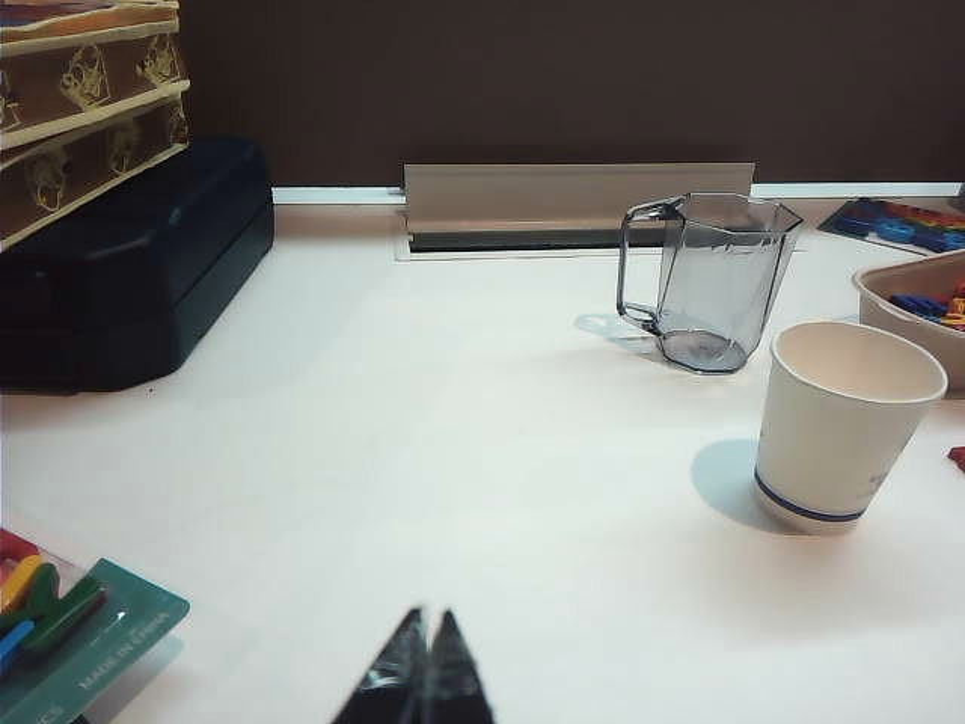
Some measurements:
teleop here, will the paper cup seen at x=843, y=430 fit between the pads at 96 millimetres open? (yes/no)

yes

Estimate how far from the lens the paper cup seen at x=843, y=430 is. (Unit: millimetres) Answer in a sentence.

The paper cup seen at x=843, y=430 appears at a camera distance of 295 millimetres.

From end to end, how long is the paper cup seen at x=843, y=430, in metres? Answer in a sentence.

A ruler laid along the paper cup seen at x=843, y=430 would read about 0.104 metres.

